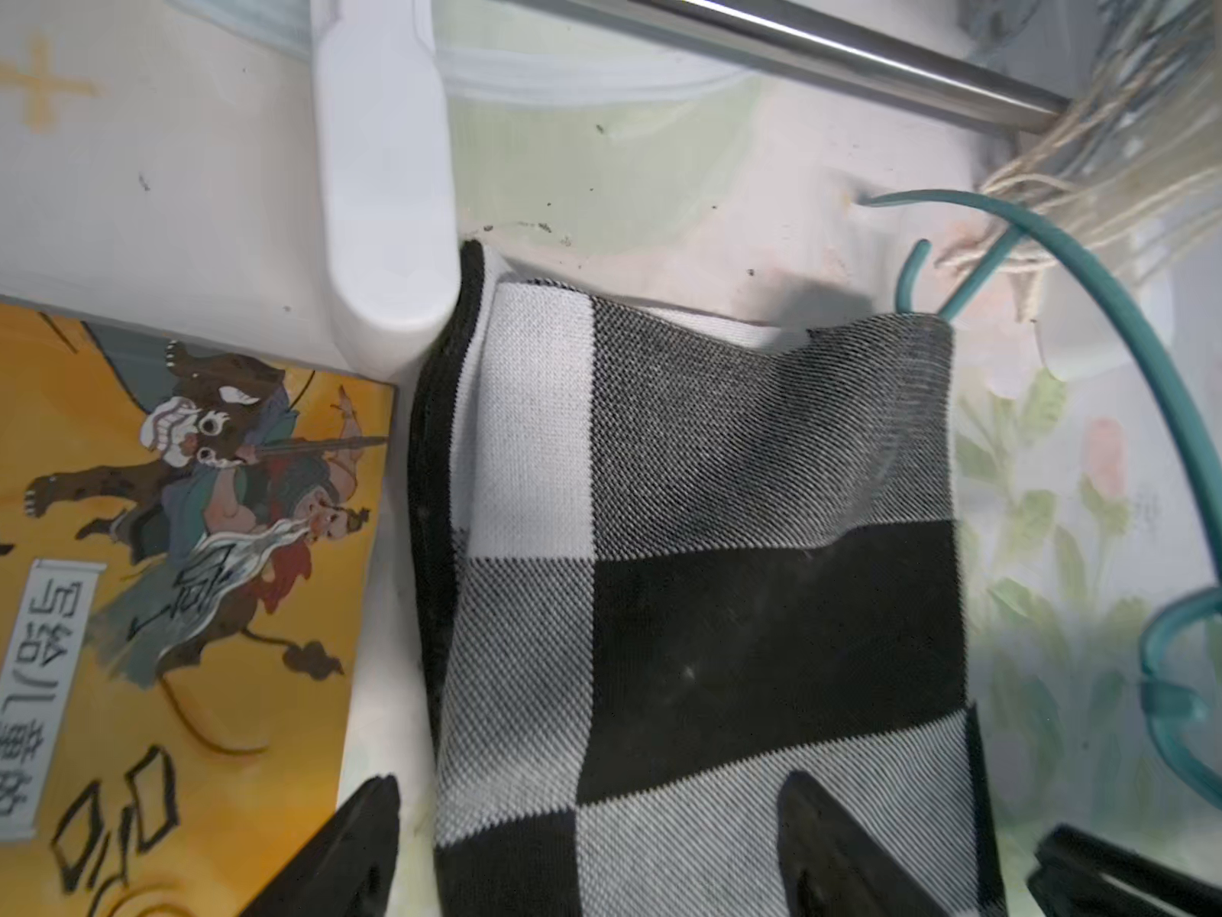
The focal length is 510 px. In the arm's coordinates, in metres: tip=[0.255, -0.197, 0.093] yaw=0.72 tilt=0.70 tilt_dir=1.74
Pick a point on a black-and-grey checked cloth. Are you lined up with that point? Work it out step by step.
Black-and-grey checked cloth: at (681, 504)
Spot straight below the gripper: (505, 700)
Offset right in the image ≈ 0.060 m
Offset up in the image ≈ 0.054 m
Image right, in the arm's axes = (cos(yaw), sin(yaw)) = (cos(0.72), sin(0.72)) = (0.752, 0.659)
Image up, in the arm's axes = (-sin(yaw), cos(yaw)) = (-0.659, 0.752)
Move = offset right · image right + offset up · image up = 0.060 · (0.752, 0.659) + 0.054 · (-0.659, 0.752) = (0.010, 0.080) m
New position = tip + move = (0.255, -0.197) + (0.010, 0.080) = (0.265, -0.117) m
Distance to move = √(0.010² + 0.080²) = 0.081 m
Lined up (within 0.02 m)? 0.081 ≥ 0.02, so no
